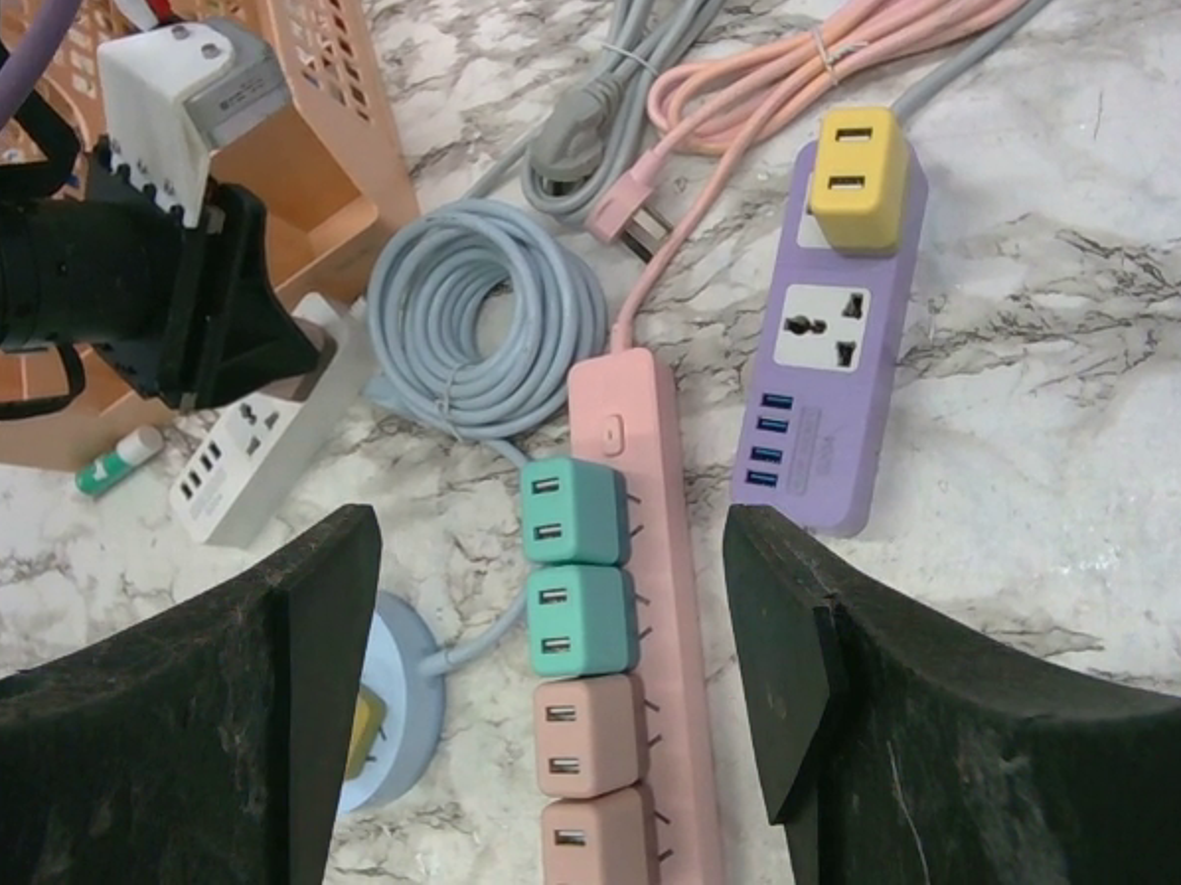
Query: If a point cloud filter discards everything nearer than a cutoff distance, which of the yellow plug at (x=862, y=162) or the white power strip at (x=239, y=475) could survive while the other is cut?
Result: the white power strip
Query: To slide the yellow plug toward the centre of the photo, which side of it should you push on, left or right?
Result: right
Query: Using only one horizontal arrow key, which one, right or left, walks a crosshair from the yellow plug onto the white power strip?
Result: left
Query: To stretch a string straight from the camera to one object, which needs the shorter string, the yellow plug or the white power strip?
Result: the yellow plug
